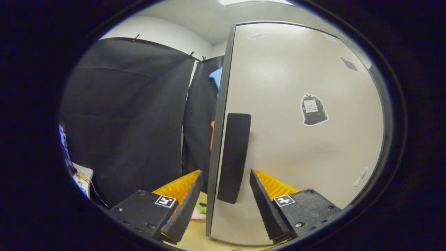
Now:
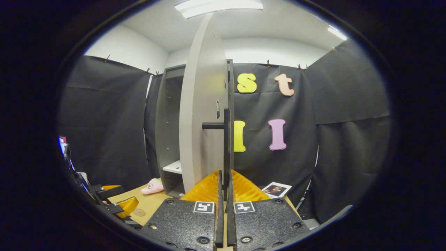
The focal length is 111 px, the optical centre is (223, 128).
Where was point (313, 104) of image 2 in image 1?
out of view
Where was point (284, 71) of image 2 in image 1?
out of view
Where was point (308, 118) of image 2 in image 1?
out of view
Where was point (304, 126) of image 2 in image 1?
out of view
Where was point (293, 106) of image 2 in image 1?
out of view
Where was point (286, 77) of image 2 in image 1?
out of view
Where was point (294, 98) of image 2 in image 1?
out of view
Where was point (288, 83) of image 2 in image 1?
out of view
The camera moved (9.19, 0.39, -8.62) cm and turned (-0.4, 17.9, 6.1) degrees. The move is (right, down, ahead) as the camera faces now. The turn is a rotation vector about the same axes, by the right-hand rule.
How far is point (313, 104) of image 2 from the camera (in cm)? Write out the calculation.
In image 1: out of view, so can't triangulate
Estimated depth: about 19.9 cm
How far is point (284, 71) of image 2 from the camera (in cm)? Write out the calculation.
In image 1: out of view, so can't triangulate
Estimated depth: about 21.8 cm
